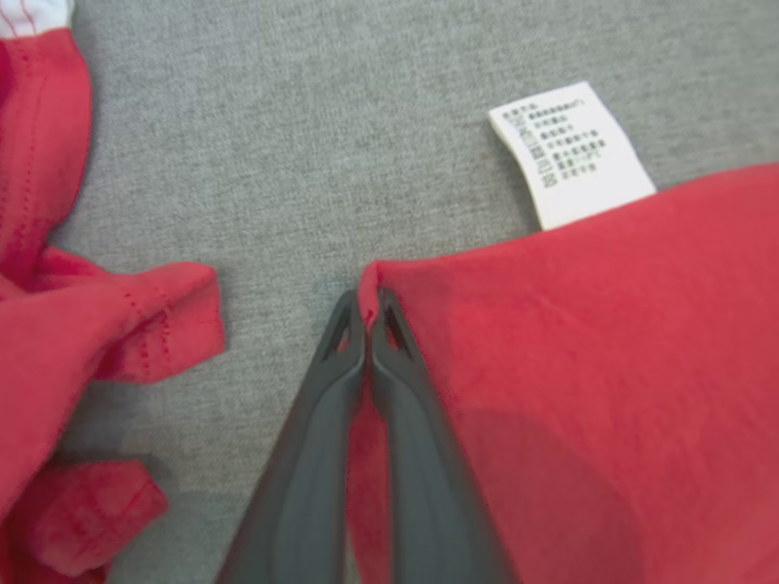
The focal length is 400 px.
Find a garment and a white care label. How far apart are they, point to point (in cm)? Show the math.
Garment: at (645, 339), depth ~ 8.8 cm
White care label: at (562, 135), depth ~ 9.1 cm
Difference across the image ~ 5.0 cm
Depth difference = 9.1 - 8.8 = 0.3 cm
Total distance = sqrt(difference across the image**2 + depth difference**2) = sqrt(5.0**2 + 0.3**2) = 5.0 cm
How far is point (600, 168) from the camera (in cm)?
8.8
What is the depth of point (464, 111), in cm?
9.8
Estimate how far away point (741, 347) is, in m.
0.09
